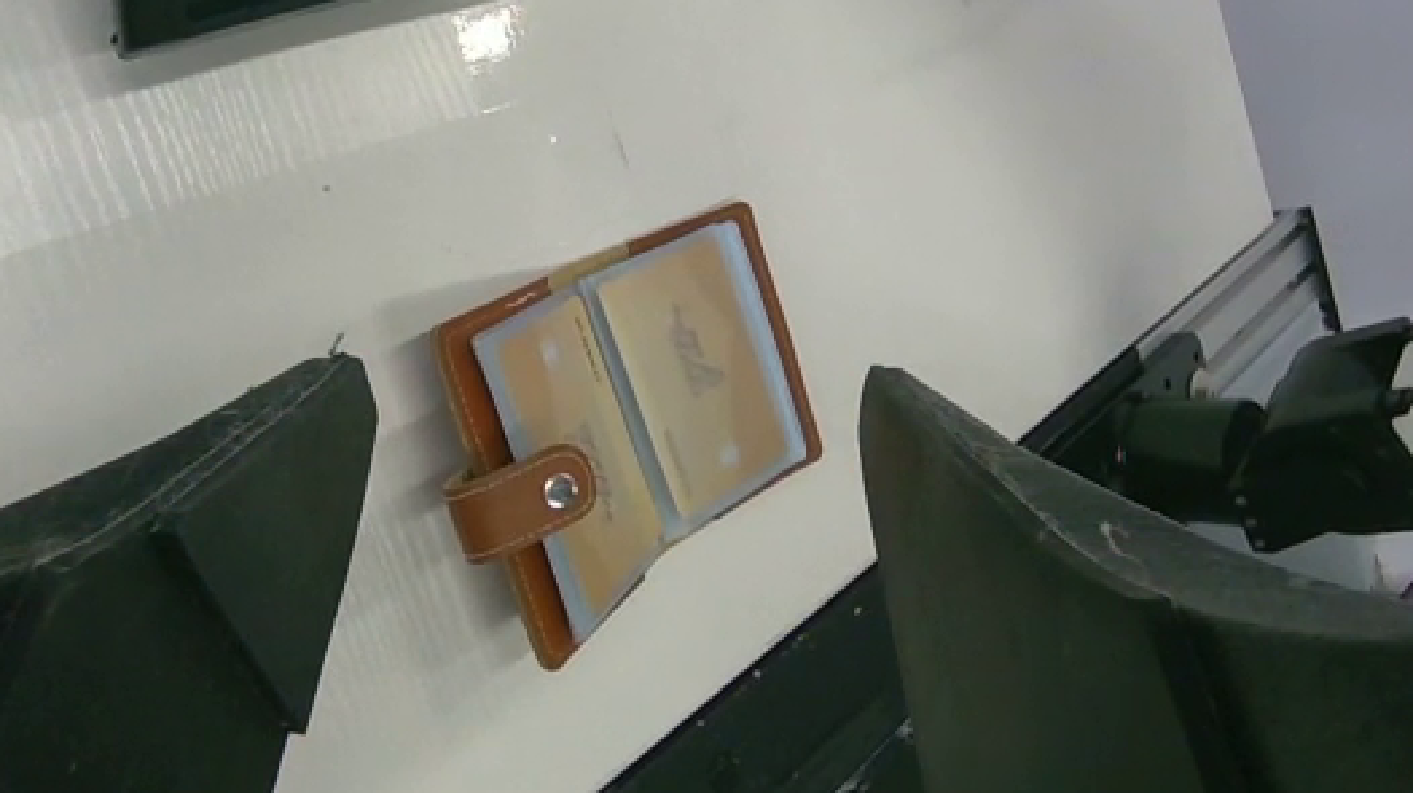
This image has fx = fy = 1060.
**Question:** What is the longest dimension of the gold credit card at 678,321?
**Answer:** 0.089 m

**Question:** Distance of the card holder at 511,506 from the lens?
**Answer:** 0.274 m

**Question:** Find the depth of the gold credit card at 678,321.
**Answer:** 0.361 m

